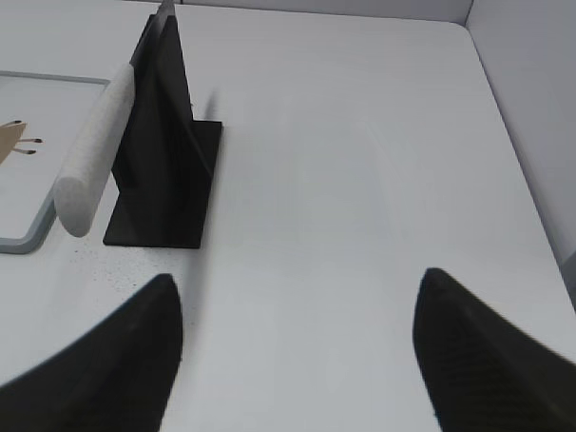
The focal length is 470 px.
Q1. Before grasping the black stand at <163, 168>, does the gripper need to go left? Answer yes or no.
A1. Yes.

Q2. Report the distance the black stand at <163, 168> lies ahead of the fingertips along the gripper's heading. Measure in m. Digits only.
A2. 0.262

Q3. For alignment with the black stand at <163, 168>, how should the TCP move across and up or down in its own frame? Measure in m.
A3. left by 0.106, down by 0.052

